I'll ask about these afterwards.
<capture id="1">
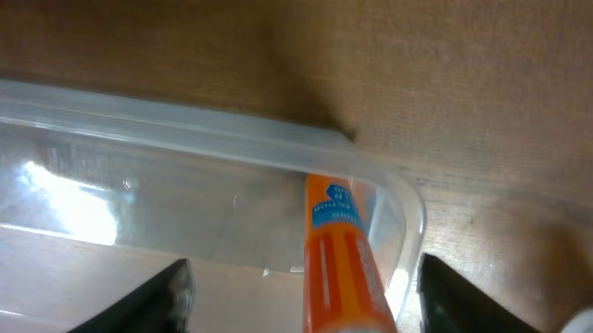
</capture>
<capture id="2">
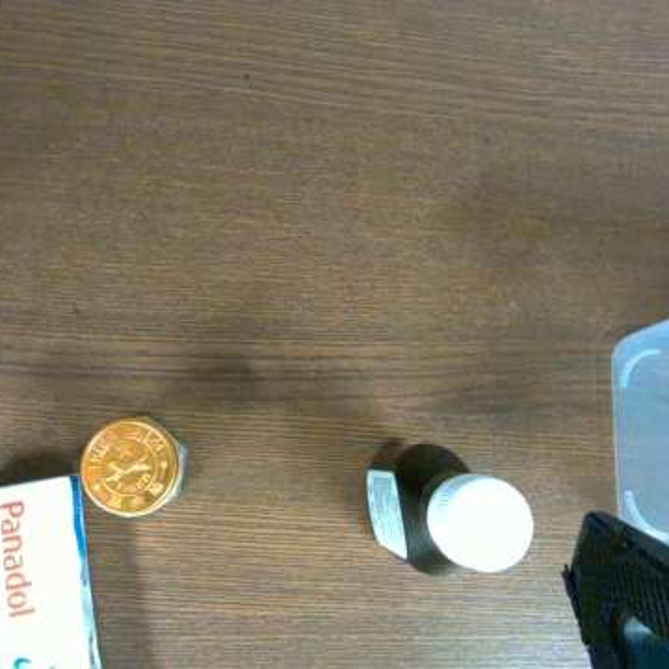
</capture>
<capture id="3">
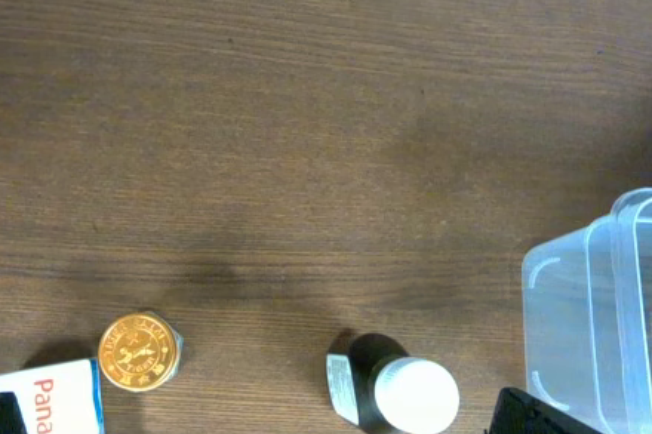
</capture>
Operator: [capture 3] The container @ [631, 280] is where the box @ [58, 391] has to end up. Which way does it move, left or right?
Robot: right
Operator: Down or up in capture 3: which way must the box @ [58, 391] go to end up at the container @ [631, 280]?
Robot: up
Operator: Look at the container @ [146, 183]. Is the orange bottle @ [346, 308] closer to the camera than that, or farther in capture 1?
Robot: closer
